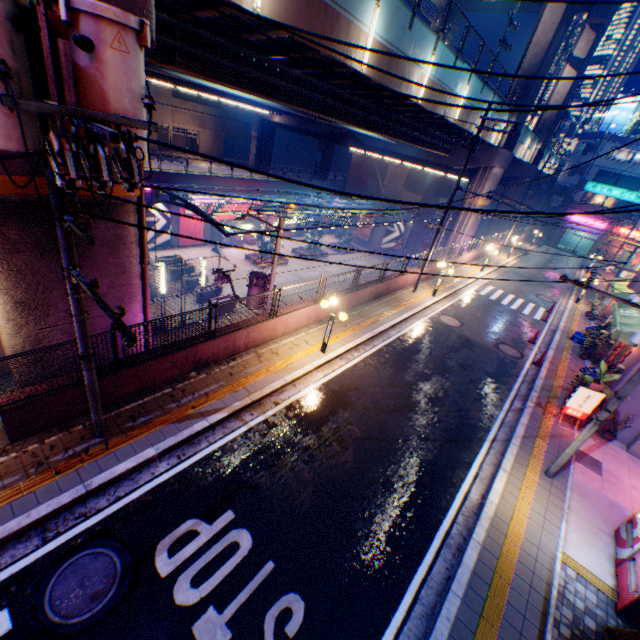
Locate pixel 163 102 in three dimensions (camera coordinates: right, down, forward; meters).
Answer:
(-21.21, -29.48, 43.38)

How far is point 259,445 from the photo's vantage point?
27.6 ft

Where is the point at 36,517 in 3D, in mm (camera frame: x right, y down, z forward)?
(-5177, 3607, 5844)

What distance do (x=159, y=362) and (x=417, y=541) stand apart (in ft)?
25.3

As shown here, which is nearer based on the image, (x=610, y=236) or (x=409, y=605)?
(x=409, y=605)

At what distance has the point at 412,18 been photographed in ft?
41.5

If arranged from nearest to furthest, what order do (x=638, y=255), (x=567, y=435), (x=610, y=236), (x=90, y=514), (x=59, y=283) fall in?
(x=90, y=514)
(x=59, y=283)
(x=567, y=435)
(x=610, y=236)
(x=638, y=255)

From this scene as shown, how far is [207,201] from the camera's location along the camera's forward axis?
32.5 metres

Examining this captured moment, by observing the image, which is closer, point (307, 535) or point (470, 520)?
point (307, 535)

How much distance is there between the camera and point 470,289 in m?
23.5

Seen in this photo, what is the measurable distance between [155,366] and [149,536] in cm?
399

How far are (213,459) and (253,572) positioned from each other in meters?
2.59

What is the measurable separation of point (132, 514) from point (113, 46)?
770 cm

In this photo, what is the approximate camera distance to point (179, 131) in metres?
48.5

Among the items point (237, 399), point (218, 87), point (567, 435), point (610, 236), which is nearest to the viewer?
point (237, 399)

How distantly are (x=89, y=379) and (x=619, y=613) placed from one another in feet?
39.2

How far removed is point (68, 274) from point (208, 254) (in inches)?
1156

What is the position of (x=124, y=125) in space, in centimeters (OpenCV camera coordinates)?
(-221, -219, 361)

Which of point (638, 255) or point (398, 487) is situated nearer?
point (398, 487)

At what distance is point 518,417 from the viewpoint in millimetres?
11773

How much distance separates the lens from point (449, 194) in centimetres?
4762

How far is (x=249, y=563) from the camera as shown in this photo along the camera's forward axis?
242 inches

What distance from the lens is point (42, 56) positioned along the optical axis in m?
4.00
